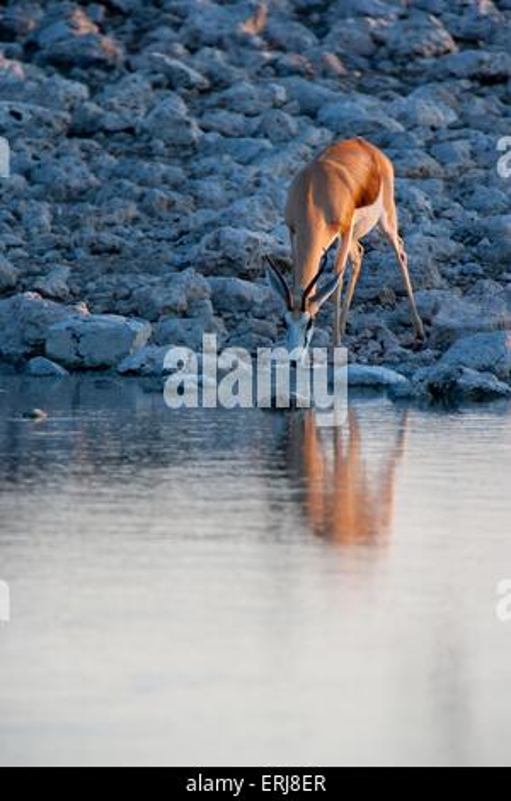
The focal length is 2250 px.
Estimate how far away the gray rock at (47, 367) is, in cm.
1471.9
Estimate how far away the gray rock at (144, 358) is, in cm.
1448.4
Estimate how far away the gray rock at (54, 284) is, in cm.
1621.9
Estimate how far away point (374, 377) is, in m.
13.996
